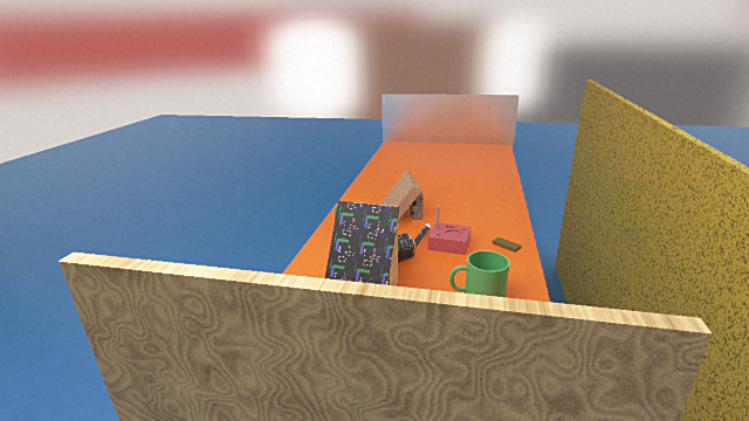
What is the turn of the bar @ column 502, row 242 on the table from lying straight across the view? 46 deg
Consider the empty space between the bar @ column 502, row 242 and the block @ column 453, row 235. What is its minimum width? 59 millimeters
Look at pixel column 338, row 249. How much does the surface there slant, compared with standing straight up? 35 deg
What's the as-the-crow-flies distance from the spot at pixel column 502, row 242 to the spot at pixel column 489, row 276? 296 millimeters
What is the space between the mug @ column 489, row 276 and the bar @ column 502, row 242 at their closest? 182 millimeters
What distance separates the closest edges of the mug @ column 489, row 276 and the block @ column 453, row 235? 138 millimeters
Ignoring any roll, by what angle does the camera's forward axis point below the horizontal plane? 24 deg
